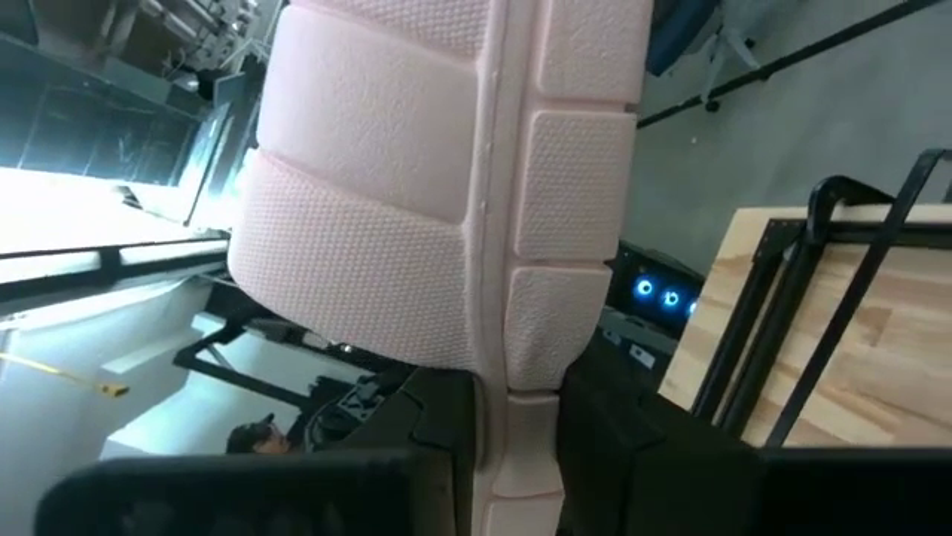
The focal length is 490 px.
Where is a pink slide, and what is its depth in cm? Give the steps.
Position in the image: (424, 243)
Endpoints: (244, 201), (609, 277)
Size in the image = √((609 - 244)² + (277 - 201)²) = 373 px
True size ≈ 6.2 cm
Depth = focal length × true size / size in the image = 490 × 6.2 / 373 = 8.1 cm
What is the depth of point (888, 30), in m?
1.669
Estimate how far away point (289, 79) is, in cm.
7.7
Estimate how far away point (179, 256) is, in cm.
242.2
